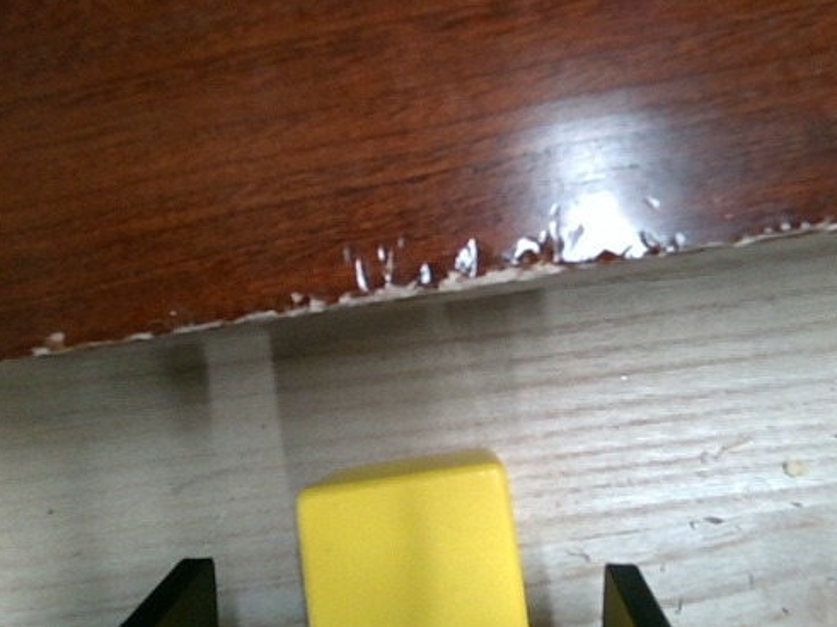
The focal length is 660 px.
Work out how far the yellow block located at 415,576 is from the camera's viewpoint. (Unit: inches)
6 inches.
